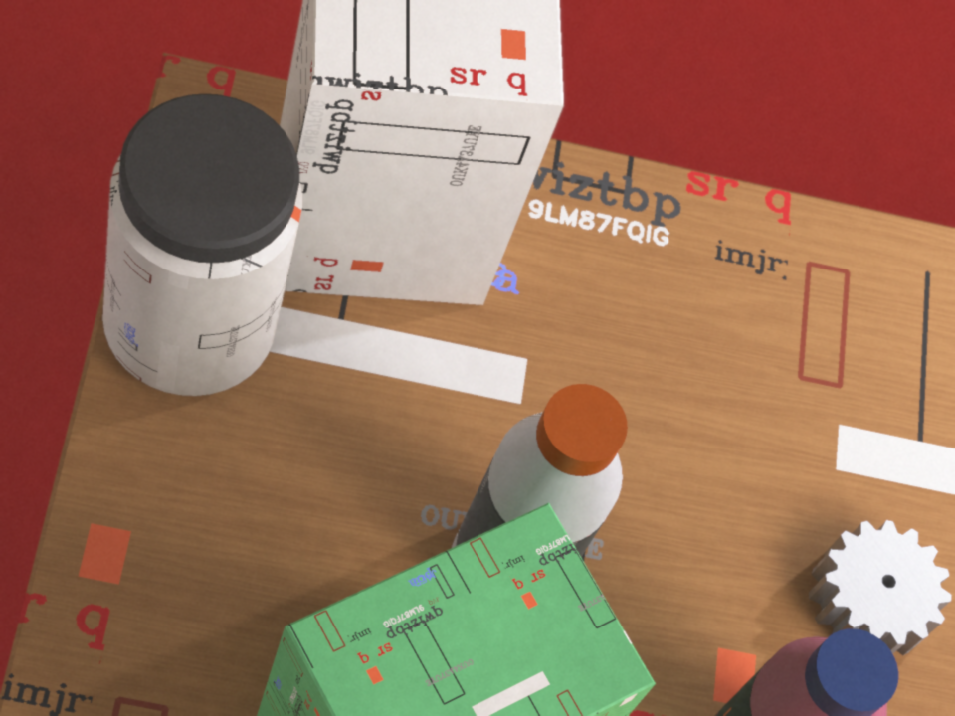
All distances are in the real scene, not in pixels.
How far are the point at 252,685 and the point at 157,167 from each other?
205 millimetres

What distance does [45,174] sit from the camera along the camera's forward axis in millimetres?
1677

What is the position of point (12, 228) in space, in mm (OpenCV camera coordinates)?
(-363, -101, 1651)

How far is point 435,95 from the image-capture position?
2.505 ft

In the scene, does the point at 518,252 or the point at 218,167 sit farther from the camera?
the point at 518,252

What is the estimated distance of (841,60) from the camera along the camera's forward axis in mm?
1873

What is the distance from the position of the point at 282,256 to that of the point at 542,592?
7.14 inches

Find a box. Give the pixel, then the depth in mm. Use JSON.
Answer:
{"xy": [417, 140], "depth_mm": 790}

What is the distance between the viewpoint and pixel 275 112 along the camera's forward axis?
3.067ft

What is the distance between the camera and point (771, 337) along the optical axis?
0.931 metres

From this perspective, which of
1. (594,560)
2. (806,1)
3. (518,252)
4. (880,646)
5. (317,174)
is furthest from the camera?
(806,1)

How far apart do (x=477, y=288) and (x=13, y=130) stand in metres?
0.888

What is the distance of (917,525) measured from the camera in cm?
90.3

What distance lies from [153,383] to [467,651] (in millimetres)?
241

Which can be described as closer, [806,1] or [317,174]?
[317,174]

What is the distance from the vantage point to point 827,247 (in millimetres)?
957

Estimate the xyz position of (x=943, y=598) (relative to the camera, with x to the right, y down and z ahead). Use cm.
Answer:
(19.1, 9.8, 86.5)

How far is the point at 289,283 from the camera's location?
890 millimetres
